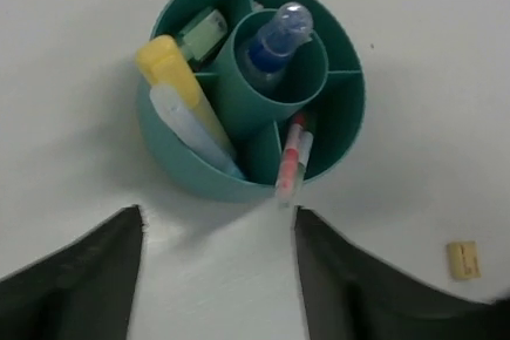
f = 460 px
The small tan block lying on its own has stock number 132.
### Work out how far the gripper fingertips are from the pale stick at (192,128).
roughly 114 mm

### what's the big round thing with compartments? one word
Organiser

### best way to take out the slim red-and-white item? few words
Grip the top end, lift gently

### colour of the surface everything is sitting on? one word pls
White

### Is the target, the red-and-white pen at (291,155), left or right of where the fingers are?
right

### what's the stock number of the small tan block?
The small tan block's stock number is 132.

